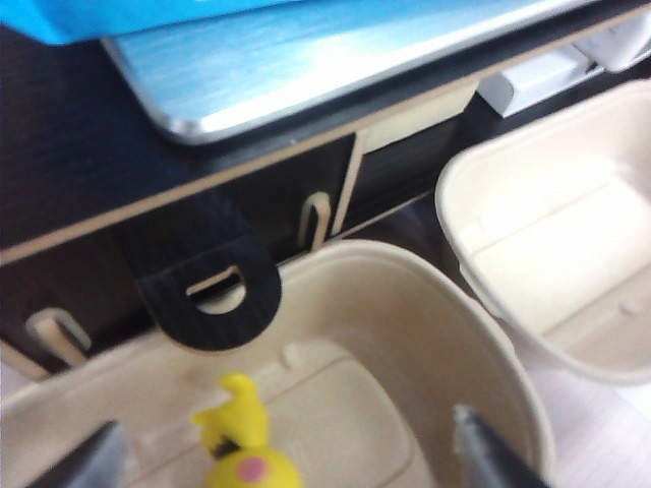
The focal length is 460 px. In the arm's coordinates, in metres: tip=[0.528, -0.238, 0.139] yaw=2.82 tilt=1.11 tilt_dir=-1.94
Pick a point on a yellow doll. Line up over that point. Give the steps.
Yellow doll: at (243, 447)
Spot straight below the gripper: (282, 474)
Offset right in the picture ~ -0.013 m
Offset up in the picture ~ 0.008 m
Picture right, in the arm's axes = (cos(yaw), sin(yaw)) = (cos(2.82), sin(2.82)) = (-0.949, 0.316)
Picture up, in the arm's axes = (-sin(yaw), cos(yaw)) = (-0.316, -0.949)
Move = offset right * picture right + offset up * picture up = -0.013 * (-0.949, 0.316) + 0.008 * (-0.316, -0.949) = (0.010, -0.012) m
Target = tip + move = (0.528, -0.238) + (0.010, -0.012) = (0.538, -0.250) m
Length of the move = sqrt(0.010**2 + (-0.012)**2) = 0.016 m
Lined up to begin with (within 0.02 m)? 0.016 < 0.02, so yes
